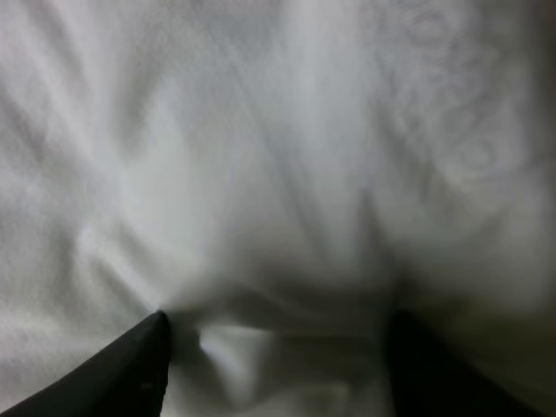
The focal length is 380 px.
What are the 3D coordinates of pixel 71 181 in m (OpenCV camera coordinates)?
(-0.055, -0.007, 0.100)

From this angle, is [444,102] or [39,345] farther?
[39,345]

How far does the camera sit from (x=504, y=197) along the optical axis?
8.0 cm

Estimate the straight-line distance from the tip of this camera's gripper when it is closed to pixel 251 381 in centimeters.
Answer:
1.2

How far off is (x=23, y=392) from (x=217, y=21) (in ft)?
0.374

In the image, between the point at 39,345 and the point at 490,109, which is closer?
the point at 490,109

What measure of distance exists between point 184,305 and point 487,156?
0.259 ft

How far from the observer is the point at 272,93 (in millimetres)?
87

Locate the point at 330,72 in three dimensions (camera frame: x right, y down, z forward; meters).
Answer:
(0.012, -0.031, 0.084)

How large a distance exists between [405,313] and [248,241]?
0.142 feet

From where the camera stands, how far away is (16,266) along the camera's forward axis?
4.00 inches

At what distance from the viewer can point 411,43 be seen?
3.18 inches

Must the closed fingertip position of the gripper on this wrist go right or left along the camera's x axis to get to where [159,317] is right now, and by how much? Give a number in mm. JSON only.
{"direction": "left", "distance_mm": 29}

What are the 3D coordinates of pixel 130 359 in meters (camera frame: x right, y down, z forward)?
(-0.028, 0.029, 0.071)

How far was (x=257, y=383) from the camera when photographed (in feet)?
0.315

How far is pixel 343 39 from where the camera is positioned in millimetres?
83

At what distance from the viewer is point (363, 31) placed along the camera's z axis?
8.2 cm

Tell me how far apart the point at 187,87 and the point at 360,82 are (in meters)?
0.041

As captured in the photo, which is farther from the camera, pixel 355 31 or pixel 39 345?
pixel 39 345

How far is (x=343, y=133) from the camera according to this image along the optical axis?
0.278 feet

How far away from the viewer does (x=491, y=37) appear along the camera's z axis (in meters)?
0.078

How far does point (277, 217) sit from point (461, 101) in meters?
0.048

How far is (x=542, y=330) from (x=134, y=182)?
4.07 inches

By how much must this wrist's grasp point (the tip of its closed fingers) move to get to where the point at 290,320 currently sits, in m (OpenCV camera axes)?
(0.003, -0.006, 0.000)
